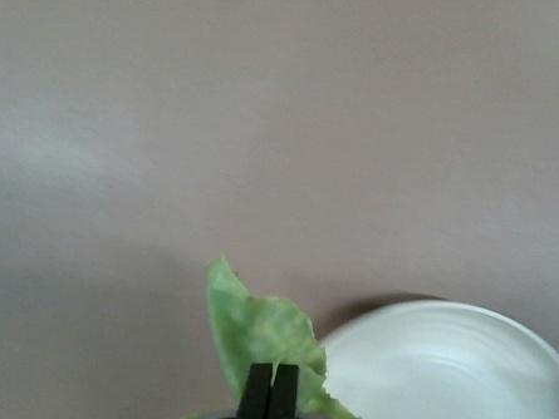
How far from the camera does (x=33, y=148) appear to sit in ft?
1.021

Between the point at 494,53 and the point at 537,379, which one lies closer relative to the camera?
the point at 537,379

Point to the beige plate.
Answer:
(464, 408)

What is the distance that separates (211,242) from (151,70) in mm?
114

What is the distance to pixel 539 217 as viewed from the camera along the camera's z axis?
0.978 ft

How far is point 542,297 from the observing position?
0.296 meters

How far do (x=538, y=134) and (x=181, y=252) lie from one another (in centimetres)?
23.6

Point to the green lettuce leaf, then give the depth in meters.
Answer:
(256, 333), 0.167 meters

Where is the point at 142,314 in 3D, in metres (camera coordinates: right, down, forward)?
(-0.085, 0.066, 0.306)

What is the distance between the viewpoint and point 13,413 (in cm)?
30.7

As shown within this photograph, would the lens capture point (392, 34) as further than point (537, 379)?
Yes

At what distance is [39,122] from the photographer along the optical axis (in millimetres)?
312

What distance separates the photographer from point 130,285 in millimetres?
307

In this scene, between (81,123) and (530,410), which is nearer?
(530,410)

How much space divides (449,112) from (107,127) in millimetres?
214

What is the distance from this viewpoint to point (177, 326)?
0.305 meters

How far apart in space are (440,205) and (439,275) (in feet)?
0.145

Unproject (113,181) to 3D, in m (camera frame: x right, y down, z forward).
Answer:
(-0.103, -0.017, 0.309)

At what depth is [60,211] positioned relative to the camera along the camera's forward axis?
310 mm
